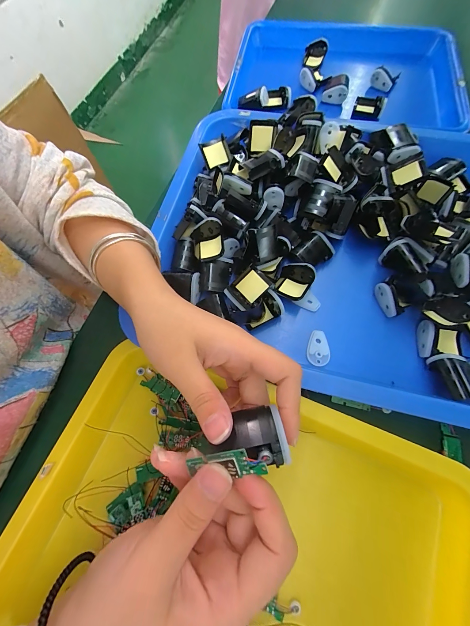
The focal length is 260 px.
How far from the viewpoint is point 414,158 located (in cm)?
28.3

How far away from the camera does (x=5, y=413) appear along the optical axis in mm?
200

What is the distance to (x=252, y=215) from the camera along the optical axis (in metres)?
0.281

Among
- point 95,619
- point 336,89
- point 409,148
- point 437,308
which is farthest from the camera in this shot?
point 336,89

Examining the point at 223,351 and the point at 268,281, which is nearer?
the point at 223,351

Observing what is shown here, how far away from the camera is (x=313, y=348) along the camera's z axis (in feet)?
0.850

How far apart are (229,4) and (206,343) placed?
4.823 ft

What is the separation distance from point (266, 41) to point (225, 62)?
2.614 ft

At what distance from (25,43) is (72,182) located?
5.674 feet

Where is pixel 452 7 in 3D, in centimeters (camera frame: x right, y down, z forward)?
(49.6, -69.7, 59.4)

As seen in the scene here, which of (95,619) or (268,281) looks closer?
(95,619)

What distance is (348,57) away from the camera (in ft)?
1.515

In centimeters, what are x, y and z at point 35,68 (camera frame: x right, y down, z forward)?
(-98.2, -120.6, 128.5)

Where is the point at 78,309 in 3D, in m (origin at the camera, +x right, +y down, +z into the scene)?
(-0.184, -0.004, 0.306)

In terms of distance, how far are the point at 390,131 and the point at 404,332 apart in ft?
0.745

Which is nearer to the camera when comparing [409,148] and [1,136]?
[1,136]

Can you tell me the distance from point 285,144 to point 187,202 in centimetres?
13.1

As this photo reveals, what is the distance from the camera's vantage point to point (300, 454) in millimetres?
232

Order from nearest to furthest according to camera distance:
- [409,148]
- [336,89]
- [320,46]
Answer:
1. [409,148]
2. [336,89]
3. [320,46]

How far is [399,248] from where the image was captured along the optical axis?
0.253 metres

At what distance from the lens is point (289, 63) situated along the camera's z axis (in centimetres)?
47.4

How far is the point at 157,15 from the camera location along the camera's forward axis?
1.832 meters

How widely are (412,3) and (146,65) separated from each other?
1923 mm
